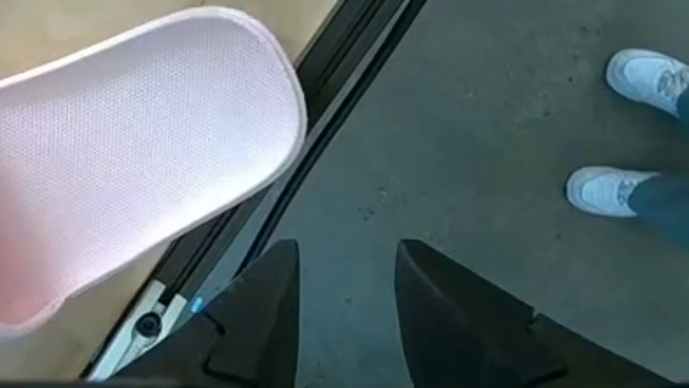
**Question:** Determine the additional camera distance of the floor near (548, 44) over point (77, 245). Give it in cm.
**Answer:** 87.7 centimeters

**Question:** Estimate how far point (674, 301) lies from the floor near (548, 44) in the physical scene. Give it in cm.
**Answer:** 61.7 centimeters

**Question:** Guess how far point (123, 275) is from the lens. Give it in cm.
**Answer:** 25.2 centimeters

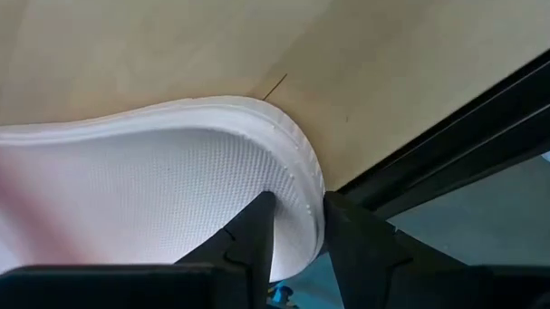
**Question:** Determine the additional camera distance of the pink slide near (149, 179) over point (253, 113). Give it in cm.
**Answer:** 2.4 centimeters

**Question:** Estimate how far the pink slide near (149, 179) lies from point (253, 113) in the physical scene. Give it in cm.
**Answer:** 5.8 centimeters

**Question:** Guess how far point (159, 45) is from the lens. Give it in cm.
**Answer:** 11.8 centimeters

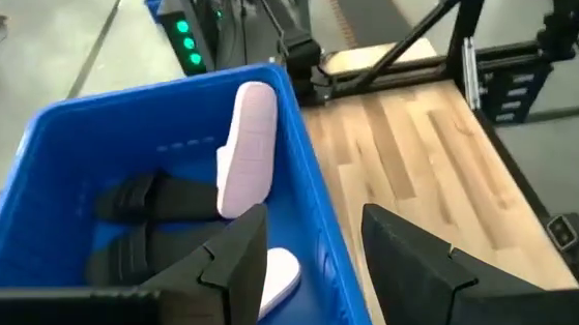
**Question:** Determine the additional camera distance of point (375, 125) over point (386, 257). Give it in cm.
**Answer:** 68.9 centimeters

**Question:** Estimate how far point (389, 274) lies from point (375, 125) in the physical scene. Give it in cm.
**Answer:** 72.0 centimeters

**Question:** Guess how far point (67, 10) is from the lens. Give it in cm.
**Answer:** 369.4 centimeters

